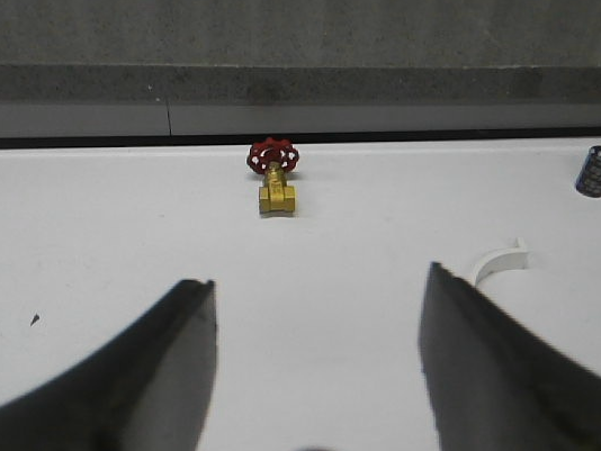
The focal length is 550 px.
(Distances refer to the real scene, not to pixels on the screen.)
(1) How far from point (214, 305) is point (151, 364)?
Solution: approx. 0.030 meters
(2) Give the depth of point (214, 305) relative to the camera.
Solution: approx. 0.115 meters
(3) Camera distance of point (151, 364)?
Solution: approx. 0.085 meters
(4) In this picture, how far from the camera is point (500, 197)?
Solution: approx. 0.548 meters
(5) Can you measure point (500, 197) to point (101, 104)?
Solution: approx. 0.413 meters
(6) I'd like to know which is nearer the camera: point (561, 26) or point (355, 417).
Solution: point (355, 417)
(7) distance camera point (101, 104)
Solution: approx. 0.562 meters
